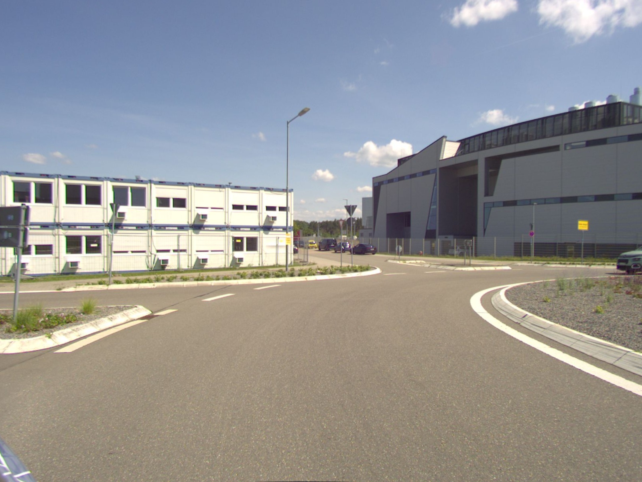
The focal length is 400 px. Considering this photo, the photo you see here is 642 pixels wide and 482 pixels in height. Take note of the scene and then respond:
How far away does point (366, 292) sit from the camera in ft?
40.4

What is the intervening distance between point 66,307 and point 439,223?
60957 millimetres

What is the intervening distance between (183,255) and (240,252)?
377 cm

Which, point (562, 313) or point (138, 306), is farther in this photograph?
point (138, 306)

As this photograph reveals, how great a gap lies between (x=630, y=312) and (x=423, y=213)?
62.0m

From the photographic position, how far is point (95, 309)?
824cm

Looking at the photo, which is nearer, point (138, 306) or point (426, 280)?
point (138, 306)

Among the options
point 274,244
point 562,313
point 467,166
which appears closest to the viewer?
point 562,313

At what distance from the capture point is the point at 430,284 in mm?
14610

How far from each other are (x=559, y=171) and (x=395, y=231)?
112 feet

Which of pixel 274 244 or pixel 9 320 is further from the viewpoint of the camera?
pixel 274 244

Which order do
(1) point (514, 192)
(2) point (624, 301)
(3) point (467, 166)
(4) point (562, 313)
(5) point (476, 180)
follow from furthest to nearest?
(5) point (476, 180), (3) point (467, 166), (1) point (514, 192), (2) point (624, 301), (4) point (562, 313)

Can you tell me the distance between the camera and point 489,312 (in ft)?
26.6

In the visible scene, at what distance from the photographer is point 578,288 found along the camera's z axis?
10.3m

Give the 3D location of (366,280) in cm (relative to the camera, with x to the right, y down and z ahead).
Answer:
(193, 162, 1702)

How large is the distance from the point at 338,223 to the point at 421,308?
16.8 metres

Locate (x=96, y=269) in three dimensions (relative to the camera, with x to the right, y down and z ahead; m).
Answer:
(-13.26, 1.62, 23.18)

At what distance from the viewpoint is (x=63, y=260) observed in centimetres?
2232

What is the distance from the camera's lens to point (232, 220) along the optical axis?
27.1 meters

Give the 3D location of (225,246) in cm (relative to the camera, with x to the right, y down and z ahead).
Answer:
(-648, 38, 2683)

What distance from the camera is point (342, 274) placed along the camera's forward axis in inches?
739

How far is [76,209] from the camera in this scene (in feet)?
74.2

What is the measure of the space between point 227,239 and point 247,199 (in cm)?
301
